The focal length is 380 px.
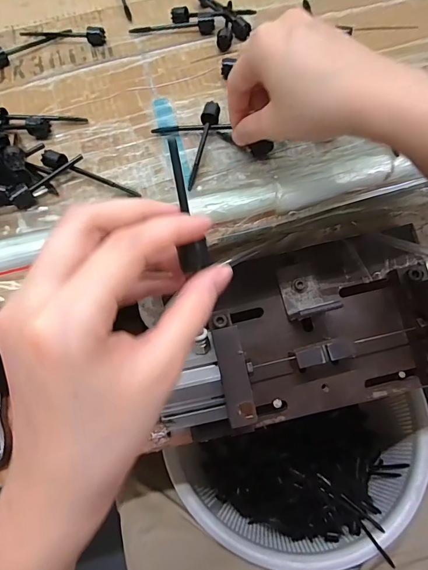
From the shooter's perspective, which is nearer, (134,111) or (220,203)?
(220,203)

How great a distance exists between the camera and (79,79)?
0.362m

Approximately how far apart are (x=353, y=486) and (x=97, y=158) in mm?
490

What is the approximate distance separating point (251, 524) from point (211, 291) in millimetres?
487

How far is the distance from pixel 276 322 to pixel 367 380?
0.315 feet

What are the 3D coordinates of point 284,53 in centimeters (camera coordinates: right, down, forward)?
(4.0, -13.2, 21.6)

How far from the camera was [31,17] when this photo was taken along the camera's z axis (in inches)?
16.80

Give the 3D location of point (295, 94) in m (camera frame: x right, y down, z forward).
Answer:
(0.048, -0.111, 0.221)

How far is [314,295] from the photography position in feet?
1.132

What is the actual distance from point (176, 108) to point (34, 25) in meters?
0.218

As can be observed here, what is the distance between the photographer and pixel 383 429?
0.597 m

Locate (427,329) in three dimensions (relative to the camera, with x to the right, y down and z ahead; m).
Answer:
(0.174, 0.036, 0.309)

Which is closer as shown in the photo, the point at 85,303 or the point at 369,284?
the point at 85,303

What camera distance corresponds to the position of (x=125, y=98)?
1.140ft

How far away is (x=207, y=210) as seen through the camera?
26.5cm

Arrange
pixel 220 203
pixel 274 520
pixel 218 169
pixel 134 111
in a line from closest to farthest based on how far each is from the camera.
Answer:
pixel 220 203 < pixel 218 169 < pixel 134 111 < pixel 274 520

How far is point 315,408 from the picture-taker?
1.095 feet

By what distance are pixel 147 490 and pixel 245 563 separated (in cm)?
14.8

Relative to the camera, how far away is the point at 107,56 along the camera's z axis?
1.233 feet

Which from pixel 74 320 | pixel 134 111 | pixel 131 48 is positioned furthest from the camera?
pixel 131 48

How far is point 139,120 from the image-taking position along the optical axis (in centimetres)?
33.4

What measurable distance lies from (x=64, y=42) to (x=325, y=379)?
42.3 centimetres

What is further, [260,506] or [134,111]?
[260,506]
